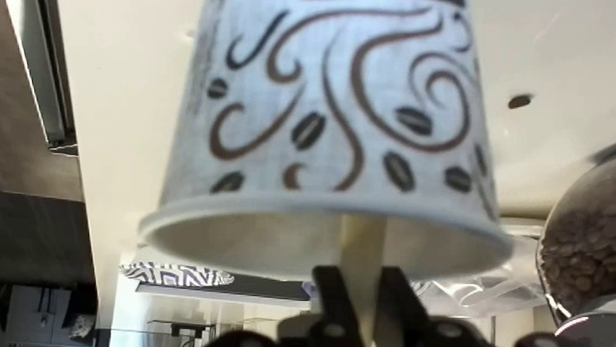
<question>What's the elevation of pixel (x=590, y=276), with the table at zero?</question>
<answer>3.2 inches</answer>
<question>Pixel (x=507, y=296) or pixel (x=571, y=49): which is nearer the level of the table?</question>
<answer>pixel (x=571, y=49)</answer>
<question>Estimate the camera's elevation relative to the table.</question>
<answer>5.8 inches</answer>
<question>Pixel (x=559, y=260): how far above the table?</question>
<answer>2.7 inches</answer>
